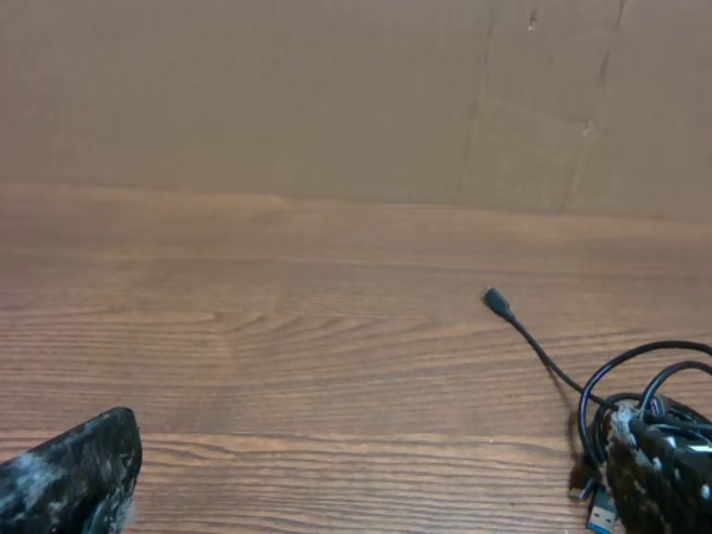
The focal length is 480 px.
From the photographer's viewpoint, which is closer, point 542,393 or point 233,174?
point 542,393

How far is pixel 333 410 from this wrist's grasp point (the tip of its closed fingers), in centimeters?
23.1

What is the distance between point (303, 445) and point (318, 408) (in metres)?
0.031

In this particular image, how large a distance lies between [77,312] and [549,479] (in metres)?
0.365

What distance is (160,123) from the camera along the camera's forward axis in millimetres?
575

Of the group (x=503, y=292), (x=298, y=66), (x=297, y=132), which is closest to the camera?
(x=503, y=292)

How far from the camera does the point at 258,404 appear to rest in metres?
0.318

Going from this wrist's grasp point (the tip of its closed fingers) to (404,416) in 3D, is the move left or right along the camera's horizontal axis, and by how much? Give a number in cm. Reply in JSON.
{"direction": "right", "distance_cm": 2.8}

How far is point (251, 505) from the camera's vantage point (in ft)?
0.847

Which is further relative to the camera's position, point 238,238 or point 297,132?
point 297,132

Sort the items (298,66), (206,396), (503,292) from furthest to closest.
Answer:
(298,66) → (503,292) → (206,396)

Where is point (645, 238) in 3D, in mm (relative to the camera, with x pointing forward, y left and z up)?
(578, -361, 36)

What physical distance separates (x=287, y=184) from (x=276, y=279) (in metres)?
0.202

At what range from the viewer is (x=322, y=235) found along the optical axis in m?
0.532

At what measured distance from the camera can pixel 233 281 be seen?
44.3 centimetres

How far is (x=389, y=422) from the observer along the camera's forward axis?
0.311 meters

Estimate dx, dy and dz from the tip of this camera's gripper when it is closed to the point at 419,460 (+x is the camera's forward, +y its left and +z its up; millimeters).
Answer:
(191, -34, -82)

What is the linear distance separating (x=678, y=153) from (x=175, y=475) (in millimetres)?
666

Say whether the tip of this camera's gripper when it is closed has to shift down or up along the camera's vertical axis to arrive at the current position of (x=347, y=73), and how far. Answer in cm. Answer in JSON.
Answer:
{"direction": "up", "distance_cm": 25.4}

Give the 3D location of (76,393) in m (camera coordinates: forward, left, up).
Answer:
(0.319, 0.180, -0.082)

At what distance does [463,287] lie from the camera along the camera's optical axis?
0.455 m

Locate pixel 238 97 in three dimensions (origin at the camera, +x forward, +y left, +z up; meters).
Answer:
(0.561, 0.135, 0.195)

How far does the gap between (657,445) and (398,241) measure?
455 mm

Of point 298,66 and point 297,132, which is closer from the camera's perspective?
point 298,66

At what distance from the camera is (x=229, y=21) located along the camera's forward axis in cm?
52.1

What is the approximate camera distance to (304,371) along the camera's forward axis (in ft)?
1.136

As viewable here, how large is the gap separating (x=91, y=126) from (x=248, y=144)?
7.13 inches
